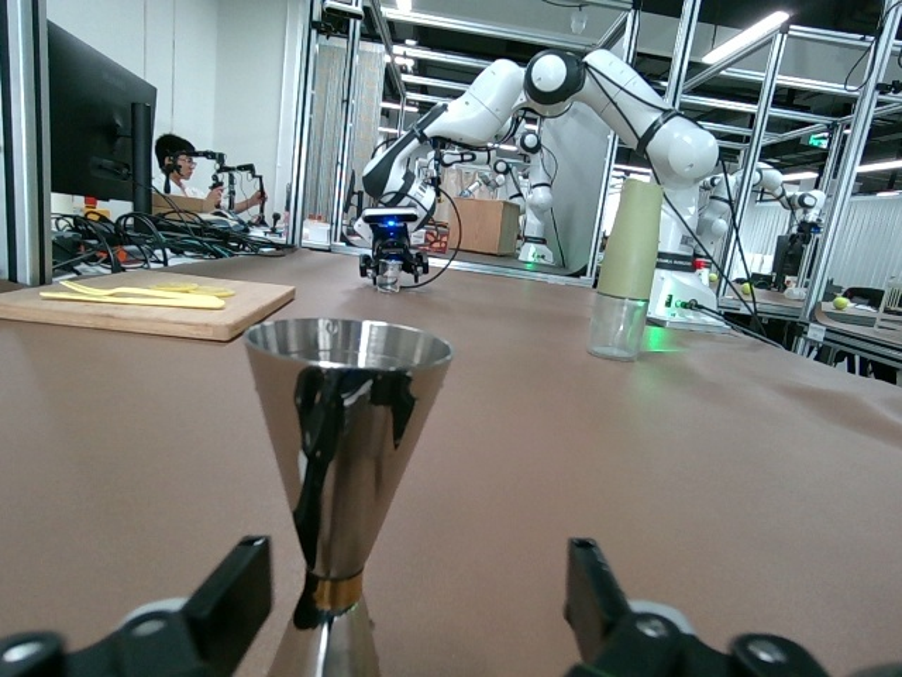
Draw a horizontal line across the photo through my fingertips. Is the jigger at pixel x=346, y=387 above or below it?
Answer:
above
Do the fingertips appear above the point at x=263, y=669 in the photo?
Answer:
yes
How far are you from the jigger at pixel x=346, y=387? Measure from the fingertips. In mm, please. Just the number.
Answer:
82
